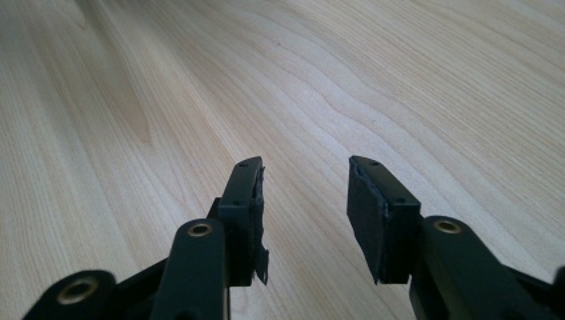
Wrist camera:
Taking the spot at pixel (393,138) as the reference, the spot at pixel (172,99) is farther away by 3.2 centimetres.
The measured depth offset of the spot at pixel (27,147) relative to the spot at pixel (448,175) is 4.4 centimetres.
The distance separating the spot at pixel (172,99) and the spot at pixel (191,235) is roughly 15.9 centimetres.
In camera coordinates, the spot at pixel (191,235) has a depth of 6.6 centimetres.
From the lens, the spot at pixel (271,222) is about 15.8 centimetres away.
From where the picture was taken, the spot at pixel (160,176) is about 17.8 centimetres away.
